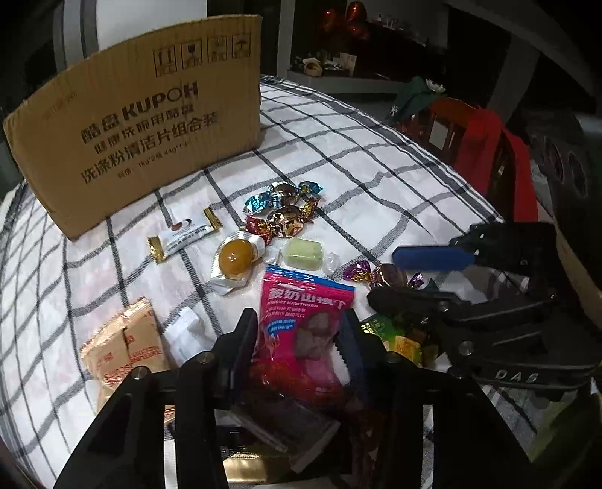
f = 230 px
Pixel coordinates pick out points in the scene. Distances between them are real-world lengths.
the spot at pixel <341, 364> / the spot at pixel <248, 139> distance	22.1 cm
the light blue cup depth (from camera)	no light blue cup in this image
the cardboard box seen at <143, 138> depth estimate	14.1 cm
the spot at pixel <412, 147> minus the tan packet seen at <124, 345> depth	18.7 cm
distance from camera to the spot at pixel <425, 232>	17.2 cm
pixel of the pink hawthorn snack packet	<304, 316>
